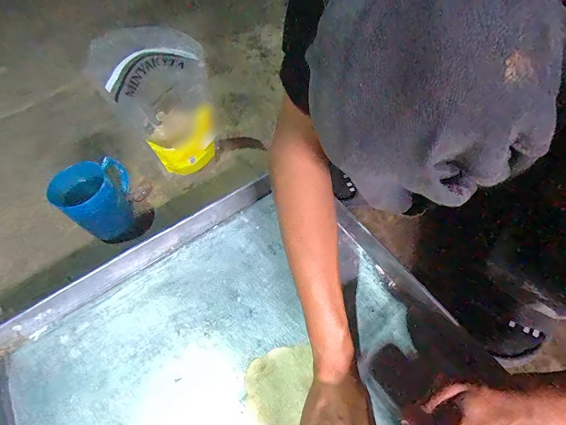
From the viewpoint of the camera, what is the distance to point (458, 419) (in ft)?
0.953

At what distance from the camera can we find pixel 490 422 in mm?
295

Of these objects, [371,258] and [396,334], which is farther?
[371,258]

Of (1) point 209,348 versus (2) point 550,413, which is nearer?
(2) point 550,413

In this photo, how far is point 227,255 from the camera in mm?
504

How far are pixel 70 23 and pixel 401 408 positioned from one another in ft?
1.755

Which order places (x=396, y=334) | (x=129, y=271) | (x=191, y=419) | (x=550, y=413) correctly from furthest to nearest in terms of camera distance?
1. (x=129, y=271)
2. (x=396, y=334)
3. (x=191, y=419)
4. (x=550, y=413)

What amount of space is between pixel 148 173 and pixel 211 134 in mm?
137

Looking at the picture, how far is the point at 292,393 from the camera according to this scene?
390 millimetres

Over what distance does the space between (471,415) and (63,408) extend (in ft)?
1.495

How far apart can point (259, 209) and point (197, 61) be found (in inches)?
9.47

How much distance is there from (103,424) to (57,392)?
7.5 centimetres

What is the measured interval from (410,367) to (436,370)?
30 mm

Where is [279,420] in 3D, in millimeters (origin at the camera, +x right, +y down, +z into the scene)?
(-4, 239, 373)

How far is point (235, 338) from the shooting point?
17.24 inches

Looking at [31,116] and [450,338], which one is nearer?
[450,338]

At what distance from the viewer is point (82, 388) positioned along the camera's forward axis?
0.409 metres

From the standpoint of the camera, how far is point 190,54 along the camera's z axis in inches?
17.85

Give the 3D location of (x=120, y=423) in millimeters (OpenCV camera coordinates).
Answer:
(-195, 253, 389)

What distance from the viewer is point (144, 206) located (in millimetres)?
550

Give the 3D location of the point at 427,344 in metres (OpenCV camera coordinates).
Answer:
(0.186, 0.169, 0.415)

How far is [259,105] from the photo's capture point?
2.213ft

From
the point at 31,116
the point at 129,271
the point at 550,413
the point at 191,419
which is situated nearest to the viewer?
the point at 550,413
